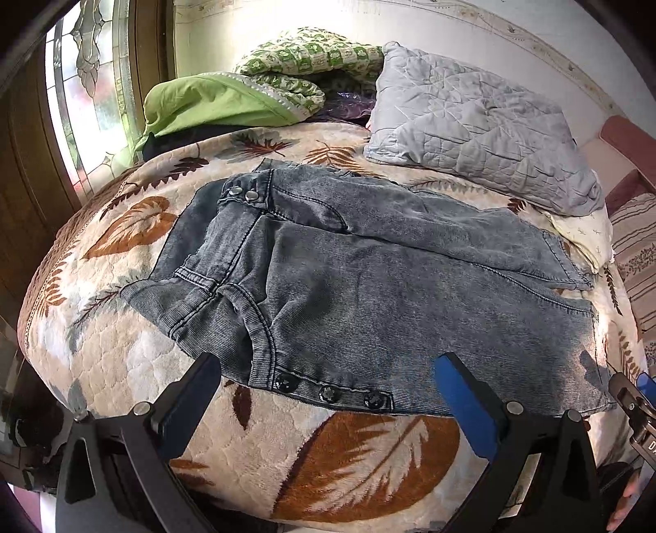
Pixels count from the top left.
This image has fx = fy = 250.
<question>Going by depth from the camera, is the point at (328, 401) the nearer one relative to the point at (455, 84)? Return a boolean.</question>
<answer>True</answer>
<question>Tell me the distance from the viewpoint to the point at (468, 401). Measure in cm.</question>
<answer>About 7.8 cm</answer>
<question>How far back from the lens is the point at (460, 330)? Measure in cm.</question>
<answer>About 22.1 cm</answer>
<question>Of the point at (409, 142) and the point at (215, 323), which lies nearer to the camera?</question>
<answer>The point at (215, 323)</answer>
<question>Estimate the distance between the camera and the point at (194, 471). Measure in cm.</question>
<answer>About 13.7 cm</answer>
